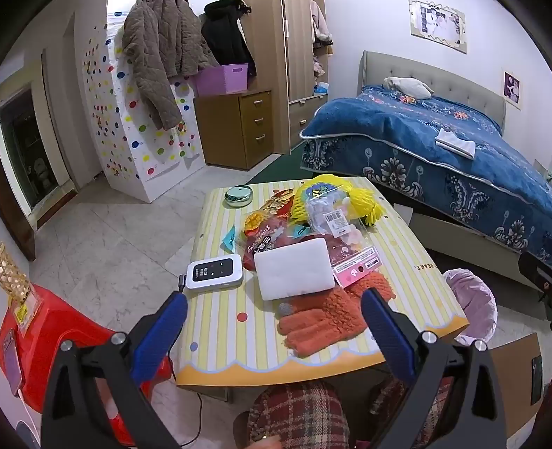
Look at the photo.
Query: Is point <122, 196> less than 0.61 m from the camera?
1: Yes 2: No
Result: 2
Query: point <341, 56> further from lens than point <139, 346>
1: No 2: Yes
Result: 2
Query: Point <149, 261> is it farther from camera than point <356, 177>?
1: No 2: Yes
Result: 2
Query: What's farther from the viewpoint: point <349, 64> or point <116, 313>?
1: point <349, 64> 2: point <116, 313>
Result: 1
